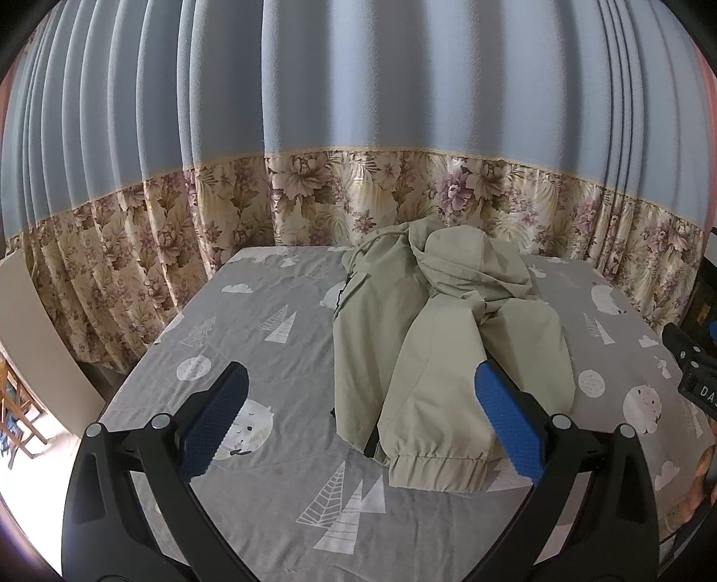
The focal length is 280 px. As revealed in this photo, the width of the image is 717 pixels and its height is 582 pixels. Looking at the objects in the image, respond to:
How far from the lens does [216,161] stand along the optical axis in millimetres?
569

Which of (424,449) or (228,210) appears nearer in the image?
(424,449)

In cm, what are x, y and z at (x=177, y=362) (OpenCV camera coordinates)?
(-28.1, 11.8, 35.3)

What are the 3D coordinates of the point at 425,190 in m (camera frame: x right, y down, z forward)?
(0.188, -0.270, 0.726)

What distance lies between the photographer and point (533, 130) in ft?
1.73

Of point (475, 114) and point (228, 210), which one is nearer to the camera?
point (475, 114)

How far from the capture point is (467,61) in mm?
460

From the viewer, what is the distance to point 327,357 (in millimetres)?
376

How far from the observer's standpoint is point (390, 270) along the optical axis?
429 millimetres

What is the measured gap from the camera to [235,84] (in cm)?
50.2

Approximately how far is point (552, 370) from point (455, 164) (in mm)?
534

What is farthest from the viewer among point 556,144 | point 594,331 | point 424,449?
point 556,144

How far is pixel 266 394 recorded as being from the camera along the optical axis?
1.044 feet

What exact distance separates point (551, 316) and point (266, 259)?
600 mm

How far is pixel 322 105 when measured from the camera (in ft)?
1.92

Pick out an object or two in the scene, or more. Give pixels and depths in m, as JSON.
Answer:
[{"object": "grey patterned bed sheet", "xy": [251, 323], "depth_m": 0.441}, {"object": "elastic sleeve cuff", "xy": [437, 470], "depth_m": 0.179}, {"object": "pale green hooded jacket", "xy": [430, 331], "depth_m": 0.313}]

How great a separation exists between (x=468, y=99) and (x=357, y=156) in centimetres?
31.8

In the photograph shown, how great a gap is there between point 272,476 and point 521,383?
305mm
